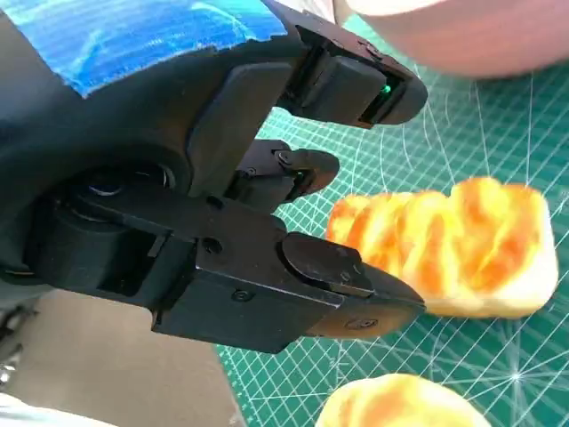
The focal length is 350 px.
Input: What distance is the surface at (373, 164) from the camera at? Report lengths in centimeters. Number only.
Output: 26.8
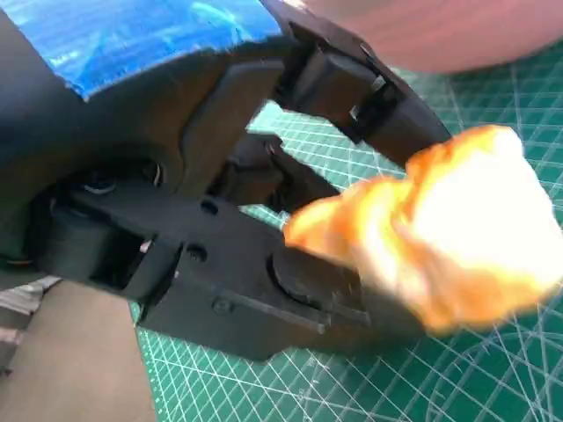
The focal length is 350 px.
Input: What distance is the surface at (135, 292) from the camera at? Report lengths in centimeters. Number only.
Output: 6.6
